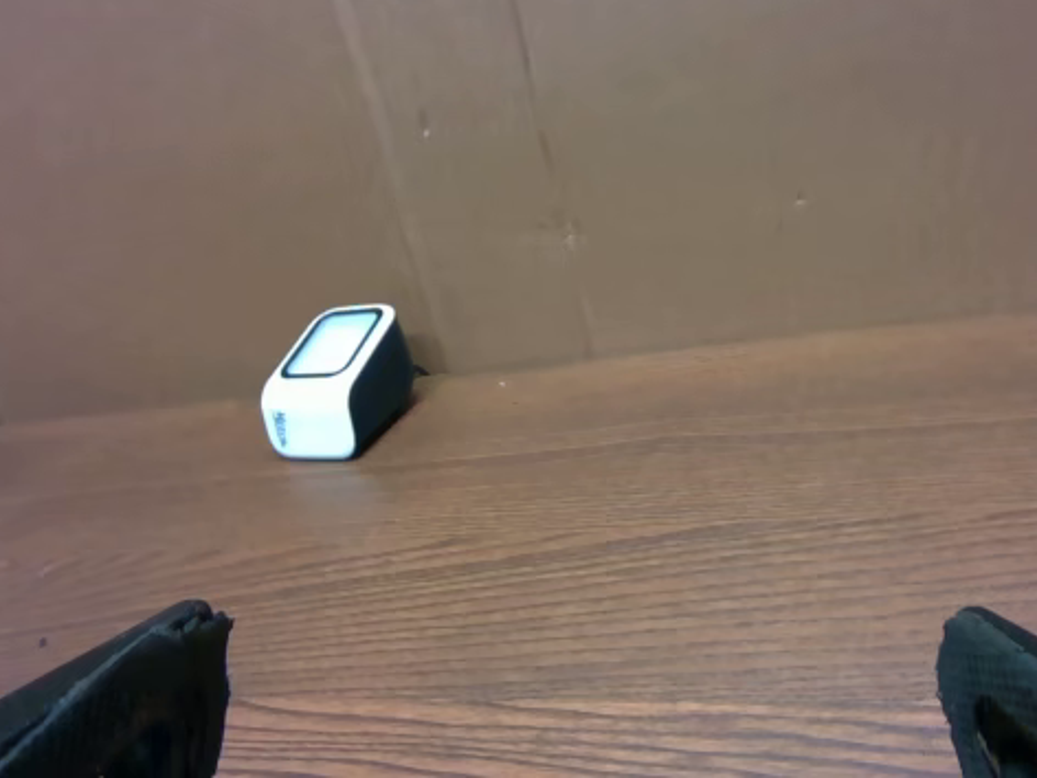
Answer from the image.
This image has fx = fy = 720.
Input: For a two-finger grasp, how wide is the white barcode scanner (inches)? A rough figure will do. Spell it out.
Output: Six inches
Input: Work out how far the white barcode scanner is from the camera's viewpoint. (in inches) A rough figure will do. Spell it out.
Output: Twenty-two inches
